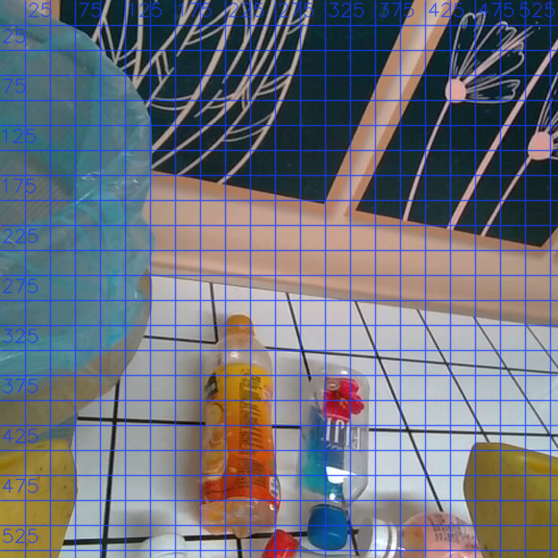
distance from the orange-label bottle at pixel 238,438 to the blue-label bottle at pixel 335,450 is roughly eighty-five millimetres
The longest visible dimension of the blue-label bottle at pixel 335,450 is one hundred seventy-one millimetres.
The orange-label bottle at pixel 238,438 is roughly fifty-five millimetres across.
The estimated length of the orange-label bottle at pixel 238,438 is two hundred nine millimetres.
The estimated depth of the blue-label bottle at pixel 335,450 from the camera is three hundred ninety-four millimetres.
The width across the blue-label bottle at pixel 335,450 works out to fifty-nine millimetres.
